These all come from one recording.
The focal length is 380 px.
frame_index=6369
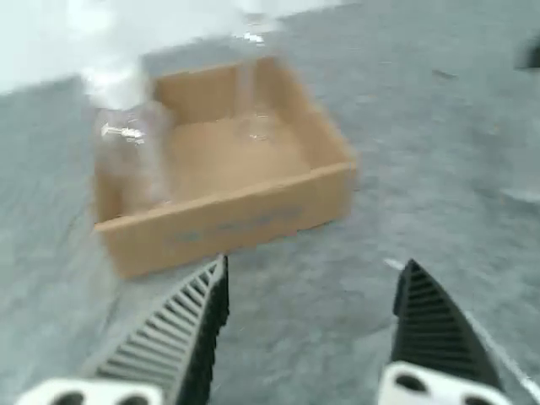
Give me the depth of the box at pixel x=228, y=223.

around 10.5 inches

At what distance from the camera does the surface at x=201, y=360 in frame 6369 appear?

around 3.7 inches

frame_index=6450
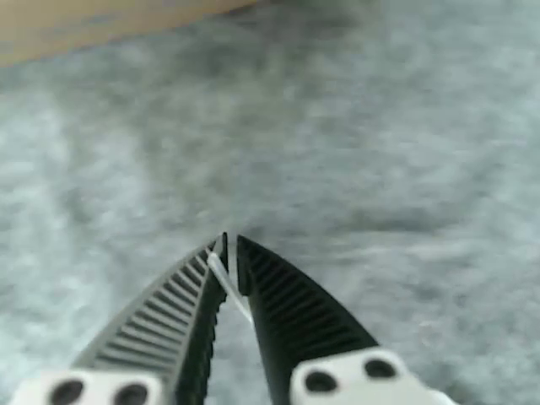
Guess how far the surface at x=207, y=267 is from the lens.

around 4.4 inches

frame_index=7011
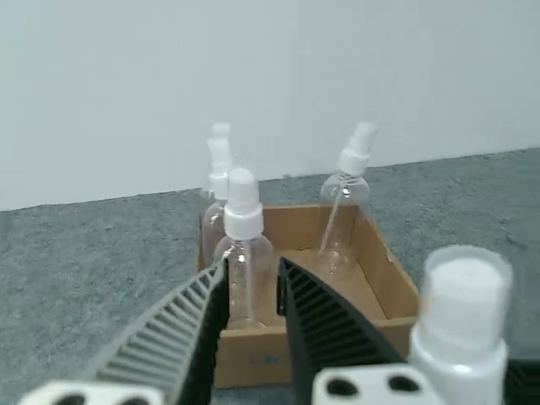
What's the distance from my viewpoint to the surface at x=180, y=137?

around 20.9 inches

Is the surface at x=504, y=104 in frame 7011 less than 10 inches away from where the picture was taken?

no

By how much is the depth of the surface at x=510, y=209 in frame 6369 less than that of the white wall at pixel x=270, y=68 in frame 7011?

8.1 inches

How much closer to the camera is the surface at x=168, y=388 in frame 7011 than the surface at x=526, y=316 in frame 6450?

2.2 inches

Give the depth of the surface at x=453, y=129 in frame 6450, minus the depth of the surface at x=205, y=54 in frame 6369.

-14.7 inches

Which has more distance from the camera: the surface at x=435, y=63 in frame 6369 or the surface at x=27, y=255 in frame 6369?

the surface at x=435, y=63 in frame 6369

